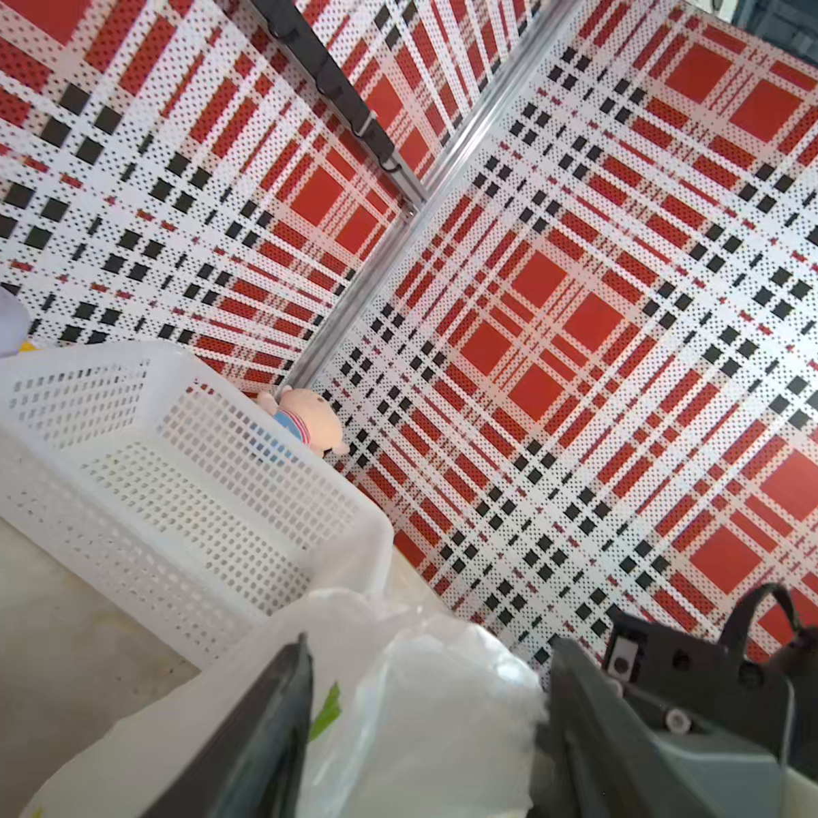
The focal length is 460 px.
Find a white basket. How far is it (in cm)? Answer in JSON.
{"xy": [140, 470], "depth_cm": 50.7}
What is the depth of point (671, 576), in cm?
70.0
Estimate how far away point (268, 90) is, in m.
0.528
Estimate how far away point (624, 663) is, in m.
0.190
